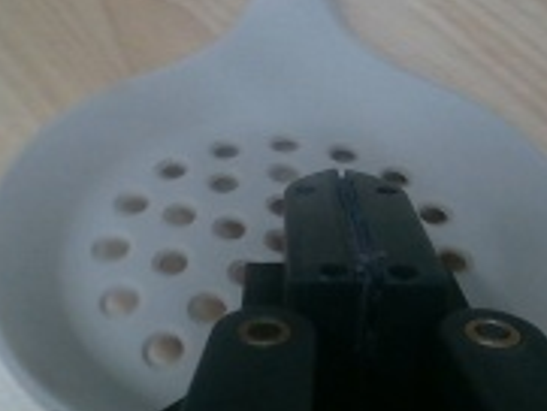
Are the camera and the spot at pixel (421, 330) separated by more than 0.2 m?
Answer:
No
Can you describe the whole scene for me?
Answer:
A pale, shallow, rounded utensil full of round holes lies on a light surface with a wood-grain look. A dark gripper with its jaws together reaches over it from the bottom of the picture. The image is a little blurry and dimly lit.
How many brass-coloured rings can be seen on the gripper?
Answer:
Two.
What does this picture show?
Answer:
It shows a black gripper held over a whitish, strainer-like utensil with holes in it, resting on a wood-look surface.
